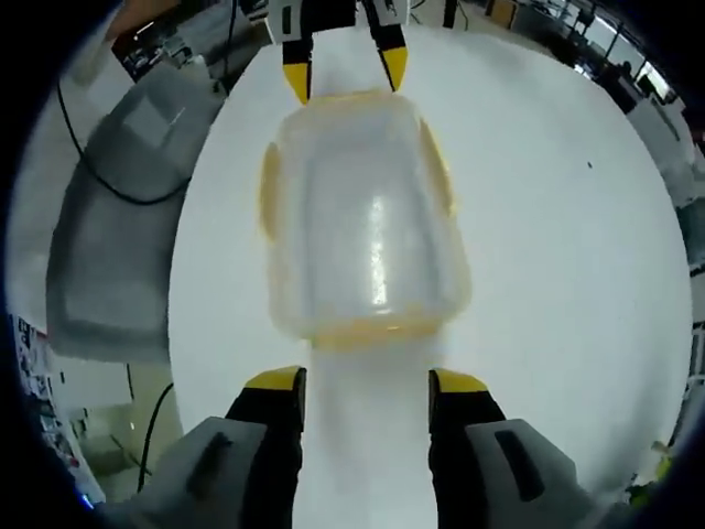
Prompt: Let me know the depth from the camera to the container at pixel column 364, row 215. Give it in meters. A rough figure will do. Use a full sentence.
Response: In camera coordinates, the container at pixel column 364, row 215 has a depth of 0.20 m.

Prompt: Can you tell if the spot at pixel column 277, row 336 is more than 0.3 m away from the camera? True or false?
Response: false

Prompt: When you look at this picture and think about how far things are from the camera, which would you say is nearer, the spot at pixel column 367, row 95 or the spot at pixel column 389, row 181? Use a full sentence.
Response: Between the spot at pixel column 367, row 95 and the spot at pixel column 389, row 181, the one that comes first in depth is the spot at pixel column 389, row 181.

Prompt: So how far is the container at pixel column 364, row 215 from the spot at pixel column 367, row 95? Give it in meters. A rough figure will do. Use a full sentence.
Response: The actual distance between the container at pixel column 364, row 215 and the spot at pixel column 367, row 95 is close to 0.19 m.

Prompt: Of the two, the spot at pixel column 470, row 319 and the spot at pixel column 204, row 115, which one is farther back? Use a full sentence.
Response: Of the spot at pixel column 470, row 319 and the spot at pixel column 204, row 115, the one sitting further away is the spot at pixel column 204, row 115.

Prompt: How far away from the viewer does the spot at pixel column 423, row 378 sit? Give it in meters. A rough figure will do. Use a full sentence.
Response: From where the picture was taken, the spot at pixel column 423, row 378 is about 0.17 m away.

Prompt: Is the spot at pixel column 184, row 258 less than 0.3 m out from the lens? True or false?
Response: true

